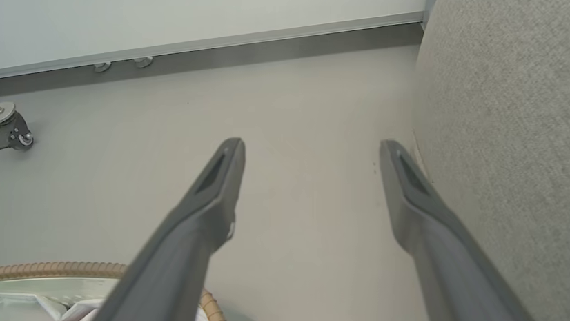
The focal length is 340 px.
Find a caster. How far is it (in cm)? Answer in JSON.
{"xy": [12, 137], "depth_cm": 55.8}
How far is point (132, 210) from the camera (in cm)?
48.2
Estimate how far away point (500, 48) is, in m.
0.187
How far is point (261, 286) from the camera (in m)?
0.391
